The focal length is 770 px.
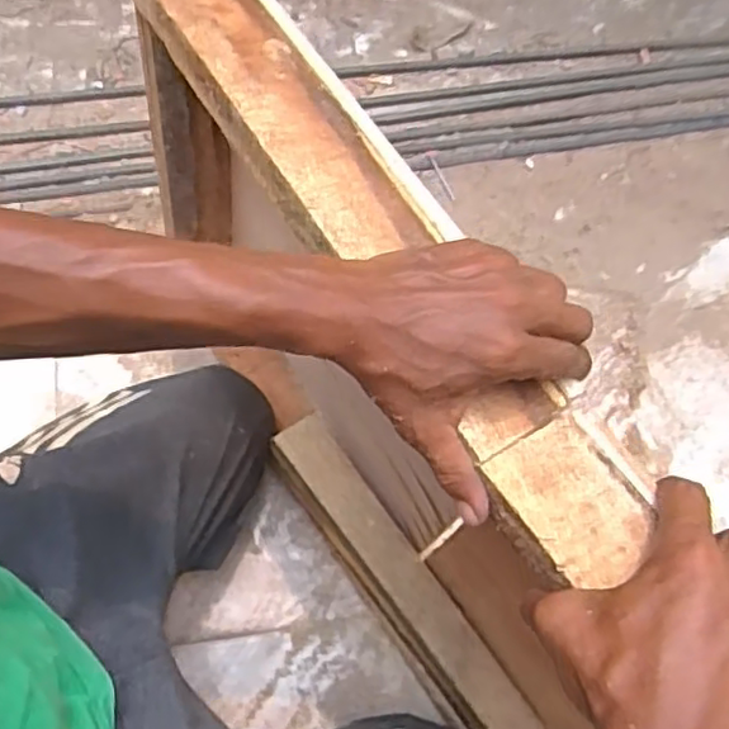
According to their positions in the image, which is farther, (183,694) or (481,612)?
(481,612)

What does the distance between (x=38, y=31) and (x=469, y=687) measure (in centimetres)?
99.1

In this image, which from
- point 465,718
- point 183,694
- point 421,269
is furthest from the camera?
point 465,718

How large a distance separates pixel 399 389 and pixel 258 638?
1.487 feet

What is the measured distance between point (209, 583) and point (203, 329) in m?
0.46

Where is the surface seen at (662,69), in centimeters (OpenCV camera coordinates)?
(39.8, -39.8, 106.3)

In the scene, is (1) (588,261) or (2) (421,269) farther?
(1) (588,261)

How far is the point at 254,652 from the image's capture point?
722 mm

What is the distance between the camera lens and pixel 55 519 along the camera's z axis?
1.706 feet

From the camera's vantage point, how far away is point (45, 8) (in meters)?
1.06

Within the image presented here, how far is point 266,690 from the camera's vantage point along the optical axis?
2.319ft

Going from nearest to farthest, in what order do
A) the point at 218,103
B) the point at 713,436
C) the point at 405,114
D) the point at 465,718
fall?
the point at 218,103, the point at 465,718, the point at 713,436, the point at 405,114

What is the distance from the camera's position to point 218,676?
70.8 centimetres

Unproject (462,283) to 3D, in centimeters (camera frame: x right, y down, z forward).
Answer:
(4.5, -3.9, 36.9)

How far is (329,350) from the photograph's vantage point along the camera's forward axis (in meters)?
0.36

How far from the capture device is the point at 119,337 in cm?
35.6

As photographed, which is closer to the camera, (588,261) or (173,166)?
(173,166)

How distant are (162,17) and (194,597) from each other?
516 millimetres

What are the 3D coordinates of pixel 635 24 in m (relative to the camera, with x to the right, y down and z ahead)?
(0.378, -0.477, 1.103)

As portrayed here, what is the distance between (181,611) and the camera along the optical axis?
0.73 m

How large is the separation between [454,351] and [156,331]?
13.9 centimetres

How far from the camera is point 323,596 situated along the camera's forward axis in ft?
2.46

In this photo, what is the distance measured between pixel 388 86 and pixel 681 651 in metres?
0.86
